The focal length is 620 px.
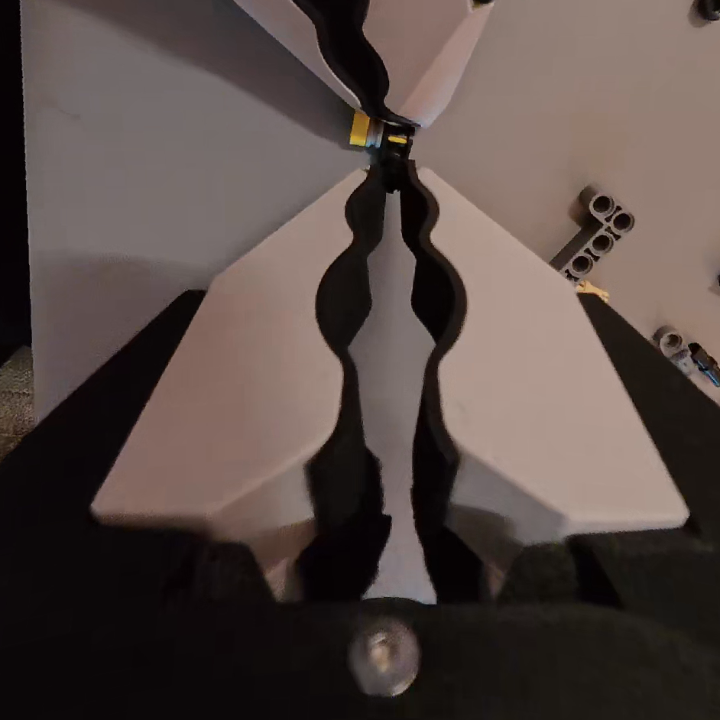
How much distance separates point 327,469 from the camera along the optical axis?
7.4 centimetres

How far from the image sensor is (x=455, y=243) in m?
0.101

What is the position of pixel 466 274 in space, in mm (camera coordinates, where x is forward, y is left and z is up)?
(96, -17, 15)

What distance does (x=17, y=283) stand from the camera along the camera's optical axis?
0.300m

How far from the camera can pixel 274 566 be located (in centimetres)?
7.8

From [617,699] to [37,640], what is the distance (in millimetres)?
48

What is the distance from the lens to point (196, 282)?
0.180 metres

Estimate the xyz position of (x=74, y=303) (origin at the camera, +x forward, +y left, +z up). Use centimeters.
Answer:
(18.4, 8.2, 1.9)

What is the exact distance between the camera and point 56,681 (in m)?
0.056

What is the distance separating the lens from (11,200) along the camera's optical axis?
0.859 feet

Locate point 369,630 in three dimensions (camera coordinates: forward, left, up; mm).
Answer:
(58, -1, -21)

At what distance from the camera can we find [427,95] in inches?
4.75

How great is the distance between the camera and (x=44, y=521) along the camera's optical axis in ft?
0.228
